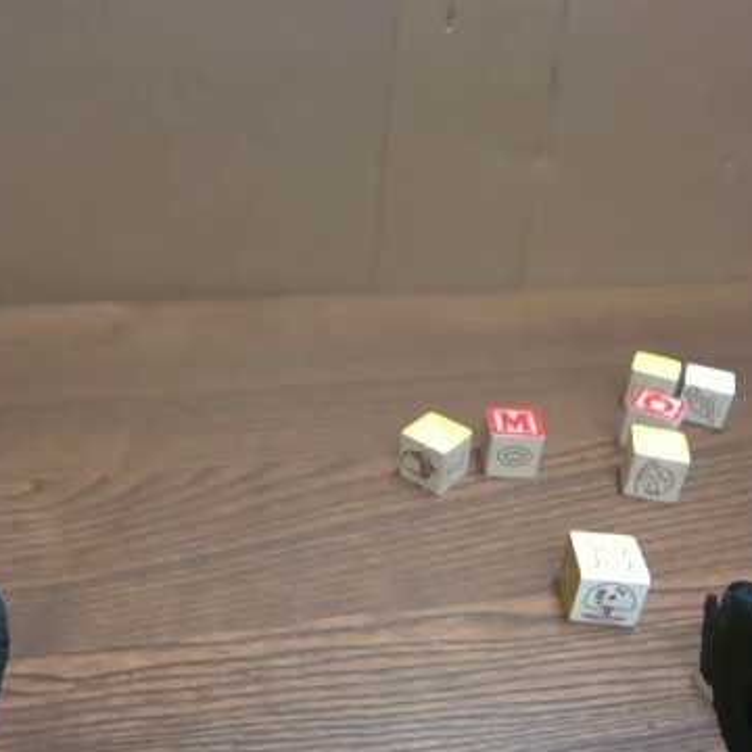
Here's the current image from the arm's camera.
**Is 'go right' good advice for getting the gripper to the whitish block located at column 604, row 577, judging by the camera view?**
yes

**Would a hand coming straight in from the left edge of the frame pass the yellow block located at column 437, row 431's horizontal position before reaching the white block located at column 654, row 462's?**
yes

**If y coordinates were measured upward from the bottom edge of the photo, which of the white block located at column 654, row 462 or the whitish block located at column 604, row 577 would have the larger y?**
the white block

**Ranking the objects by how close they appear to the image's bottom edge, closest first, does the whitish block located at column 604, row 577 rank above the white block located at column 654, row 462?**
yes

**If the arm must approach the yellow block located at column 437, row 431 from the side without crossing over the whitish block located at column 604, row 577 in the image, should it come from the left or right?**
left

